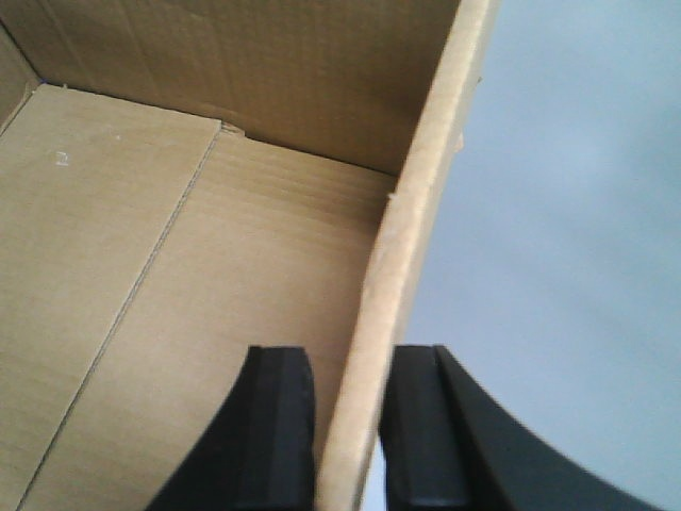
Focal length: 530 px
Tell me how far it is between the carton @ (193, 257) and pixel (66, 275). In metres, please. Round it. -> 0.07 metres
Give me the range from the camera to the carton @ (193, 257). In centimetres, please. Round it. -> 31 centimetres
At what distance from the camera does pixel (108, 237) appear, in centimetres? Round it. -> 32 centimetres
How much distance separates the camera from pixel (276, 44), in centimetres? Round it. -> 27 centimetres
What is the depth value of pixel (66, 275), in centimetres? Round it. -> 31 centimetres
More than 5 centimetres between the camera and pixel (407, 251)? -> Yes
